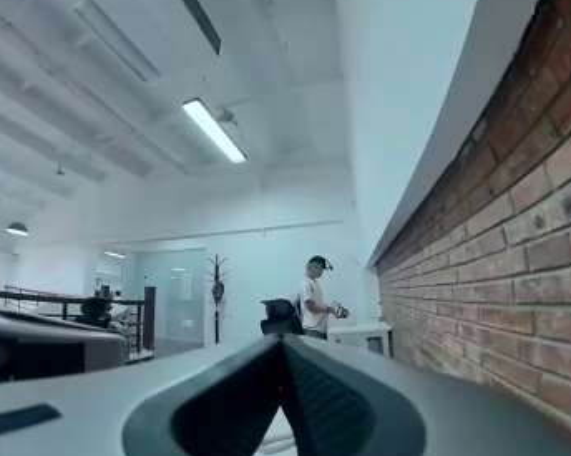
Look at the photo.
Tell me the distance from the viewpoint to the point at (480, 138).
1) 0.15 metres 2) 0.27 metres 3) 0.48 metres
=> 3
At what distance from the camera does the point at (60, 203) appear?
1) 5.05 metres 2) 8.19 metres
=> 1
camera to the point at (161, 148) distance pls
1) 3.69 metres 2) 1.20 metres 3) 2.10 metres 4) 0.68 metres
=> 1
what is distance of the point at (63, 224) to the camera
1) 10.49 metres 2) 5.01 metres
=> 2
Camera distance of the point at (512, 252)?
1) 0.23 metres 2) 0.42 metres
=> 2
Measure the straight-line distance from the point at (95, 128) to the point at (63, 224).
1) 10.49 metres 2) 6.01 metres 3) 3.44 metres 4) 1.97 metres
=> 3
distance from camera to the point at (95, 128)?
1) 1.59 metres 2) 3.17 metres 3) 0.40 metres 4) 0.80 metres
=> 2
